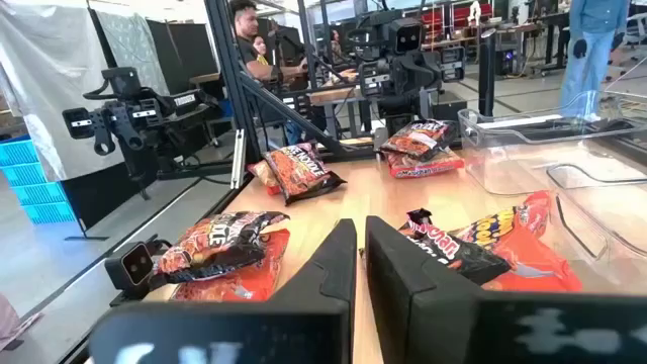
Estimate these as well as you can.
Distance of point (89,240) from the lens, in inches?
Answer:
94.6 in
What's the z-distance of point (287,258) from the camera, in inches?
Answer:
17.2 in
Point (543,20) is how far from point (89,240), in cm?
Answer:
583.2 cm
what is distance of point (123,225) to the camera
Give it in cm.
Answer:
255.5 cm
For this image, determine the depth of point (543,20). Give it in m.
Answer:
4.455 m
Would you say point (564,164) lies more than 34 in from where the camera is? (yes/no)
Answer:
no
